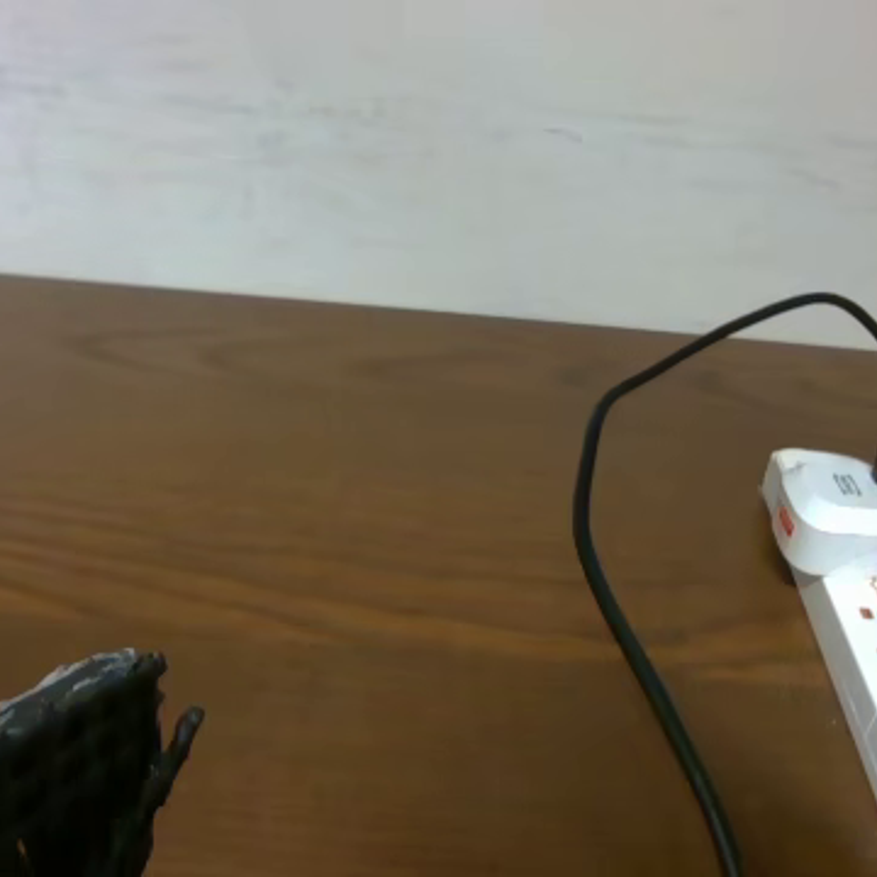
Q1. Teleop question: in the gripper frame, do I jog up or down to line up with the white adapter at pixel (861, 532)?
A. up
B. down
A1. B.

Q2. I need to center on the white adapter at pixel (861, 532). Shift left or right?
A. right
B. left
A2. A.

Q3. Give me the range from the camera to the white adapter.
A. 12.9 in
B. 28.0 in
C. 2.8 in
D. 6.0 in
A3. A.

